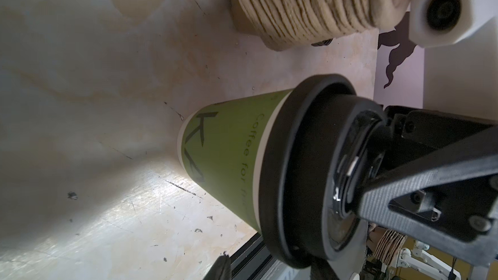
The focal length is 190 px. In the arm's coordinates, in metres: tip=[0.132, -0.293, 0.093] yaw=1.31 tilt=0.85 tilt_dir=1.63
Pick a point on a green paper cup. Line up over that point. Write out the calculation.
Green paper cup: at (228, 155)
Spot straight below the gripper: (182, 207)
Offset right in the image ≈ -0.005 m, ignoring height (the point only appears right of the landing spot because of the viewpoint)
Offset up in the image ≈ 0.051 m
Image right, in the arm's axes = (cos(yaw), sin(yaw)) = (cos(1.31), sin(1.31)) = (0.258, 0.966)
Image up, in the arm's axes = (-sin(yaw), cos(yaw)) = (-0.966, 0.258)
Move = offset right × image right + offset up × image up = -0.005 × (0.258, 0.966) + 0.051 × (-0.966, 0.258) = (-0.051, 0.008) m
Goal = tip + move = (0.132, -0.293) + (-0.051, 0.008) = (0.081, -0.285) m
Length of the move = √((-0.051)² + 0.008²) = 0.052 m
Lined up already (within 0.02 m)? 0.052 ≥ 0.02, so no
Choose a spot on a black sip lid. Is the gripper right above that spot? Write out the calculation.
Black sip lid: at (299, 173)
Spot straight below the gripper: (182, 207)
Offset right in the image ≈ -0.001 m
Offset up in the image ≈ 0.049 m
Image right, in the arm's axes = (cos(yaw), sin(yaw)) = (cos(1.31), sin(1.31)) = (0.258, 0.966)
Image up, in the arm's axes = (-sin(yaw), cos(yaw)) = (-0.966, 0.258)
Move = offset right × image right + offset up × image up = -0.001 × (0.258, 0.966) + 0.049 × (-0.966, 0.258) = (-0.048, 0.012) m
Goal = tip + move = (0.132, -0.293) + (-0.048, 0.012) = (0.084, -0.281) m
Length of the move = √((-0.048)² + 0.012²) = 0.049 m
Lined up (within 0.02 m)? 0.049 ≥ 0.02, so no
